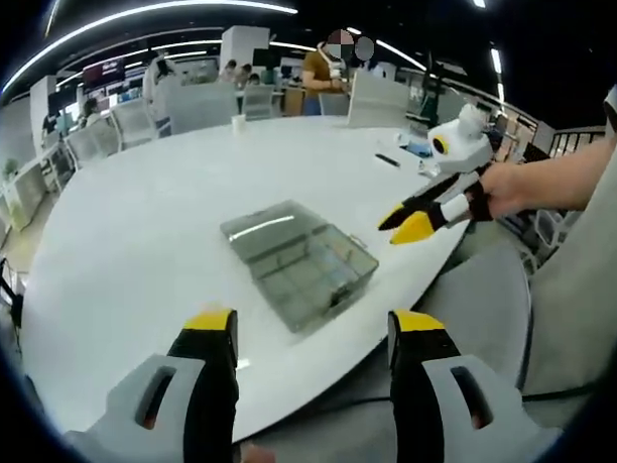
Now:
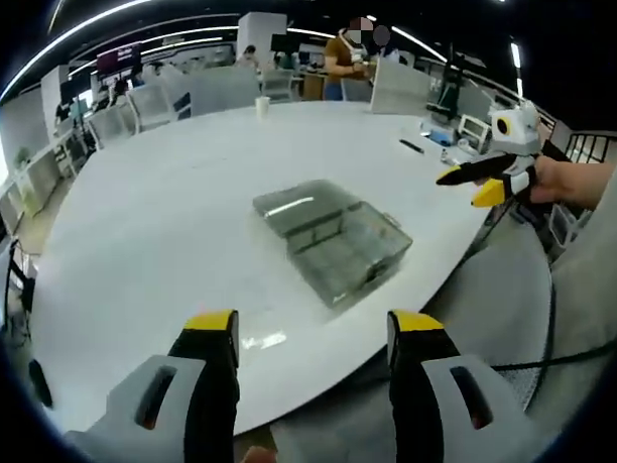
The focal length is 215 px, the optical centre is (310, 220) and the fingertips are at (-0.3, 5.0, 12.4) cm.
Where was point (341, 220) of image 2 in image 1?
[306, 244]
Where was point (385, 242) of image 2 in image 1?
[351, 265]
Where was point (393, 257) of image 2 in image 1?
[356, 282]
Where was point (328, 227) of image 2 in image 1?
[292, 252]
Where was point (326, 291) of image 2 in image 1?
[289, 316]
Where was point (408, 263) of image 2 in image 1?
[376, 286]
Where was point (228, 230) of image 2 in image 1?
[196, 255]
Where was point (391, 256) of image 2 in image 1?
[354, 282]
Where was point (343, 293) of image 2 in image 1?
[307, 318]
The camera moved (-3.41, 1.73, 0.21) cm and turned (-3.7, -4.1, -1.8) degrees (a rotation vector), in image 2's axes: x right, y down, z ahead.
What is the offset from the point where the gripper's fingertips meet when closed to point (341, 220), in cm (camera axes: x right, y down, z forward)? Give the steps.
Same point in image 1: (306, 244)
Lens distortion: small
With the camera's turn undone = (306, 244) rotated by (3.7, 4.1, 1.8) degrees = (321, 230)
Shift in x = 321 - 341 = -20 px
Pixels from centre = 321 - 310 = 11 px
Depth = (focal length * move right - pixels from centre * move ahead) / shift = (215 * (-3.41) - 11 * 0.21) / (-20) = (-733.15 - 2.31) / (-20) = -735.46 / (-20) = 36.8 cm
Right of the camera = (x - centre x) * depth / focal length = (341 - 310) * 36.8 / 215 = 5.3 cm
Down from the camera = (y - centre y) * depth / focal length = (220 - 220) * 36.8 / 215 = 0.0 cm
Offset = (right, down, depth) - fingertips = (5.3, 0.0, 36.8) - (-0.3, 5.0, 12.4) = (5.6, -5.0, 24.4) cm
Would closing now pinch that exact spot? no
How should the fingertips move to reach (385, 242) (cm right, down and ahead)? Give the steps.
Same point in image 1: (351, 265)
Lens distortion: too large to triangulate
Depth by eye ≈ 34.7 cm
Right of the camera ≈ 12.7 cm
Down from the camera ≈ 3.8 cm
Offset = (right, down, depth) - fingertips = (12.7, 3.8, 34.7) - (-0.3, 5.0, 12.4) = (13.0, -1.2, 22.3) cm
Would closing now pinch that exact spot? no
